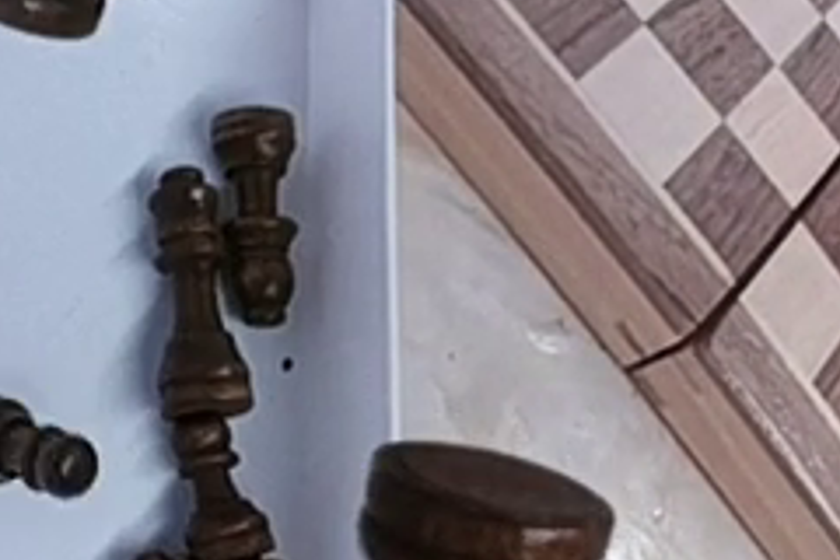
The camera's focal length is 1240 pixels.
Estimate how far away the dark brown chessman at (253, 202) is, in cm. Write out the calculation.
Real size: about 4.3 cm
Endpoints: (253, 106), (253, 323)
Apparent size = 323 - 106 = 217 px
Depth = focal length * real size / apparent size = 1240 * 4.3 / 217 = 24.6 cm
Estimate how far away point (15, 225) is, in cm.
22.8
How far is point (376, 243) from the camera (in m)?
0.225
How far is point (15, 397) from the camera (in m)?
0.218
